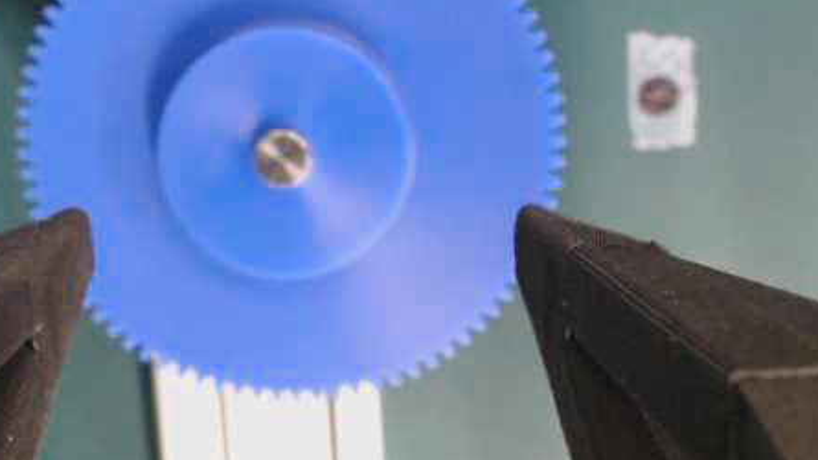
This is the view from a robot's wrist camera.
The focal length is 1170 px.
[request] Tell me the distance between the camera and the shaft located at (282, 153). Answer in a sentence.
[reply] The range from the camera to the shaft located at (282, 153) is 24.6 cm.
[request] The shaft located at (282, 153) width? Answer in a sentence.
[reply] The span of the shaft located at (282, 153) from edge to edge is 1.2 cm.
